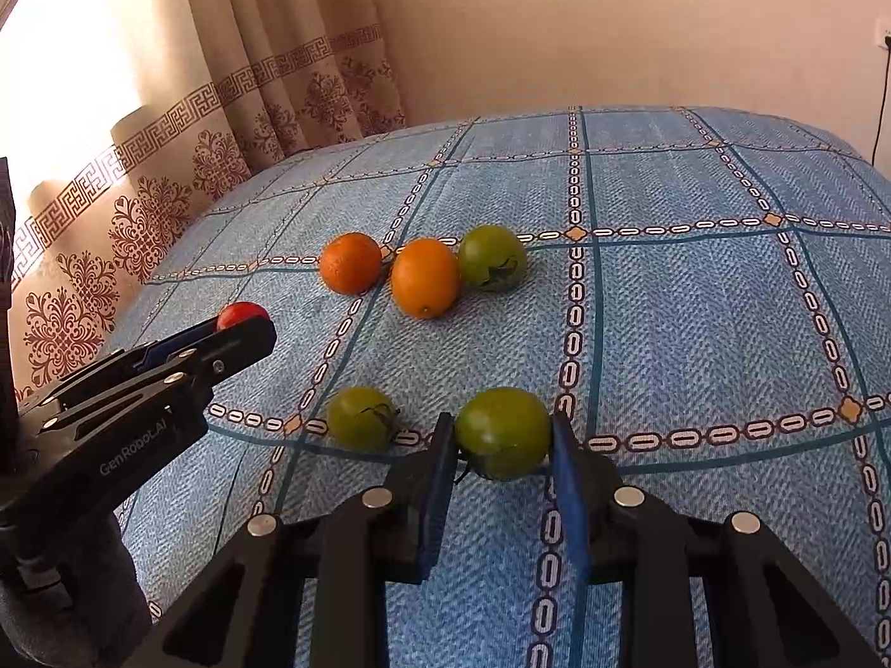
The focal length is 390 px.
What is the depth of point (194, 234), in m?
0.359
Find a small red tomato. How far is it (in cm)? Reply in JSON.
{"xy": [240, 310], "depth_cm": 14.5}
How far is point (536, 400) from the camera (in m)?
0.114
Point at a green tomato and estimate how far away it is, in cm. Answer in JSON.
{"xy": [505, 433], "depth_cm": 10.5}
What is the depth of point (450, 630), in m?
0.098
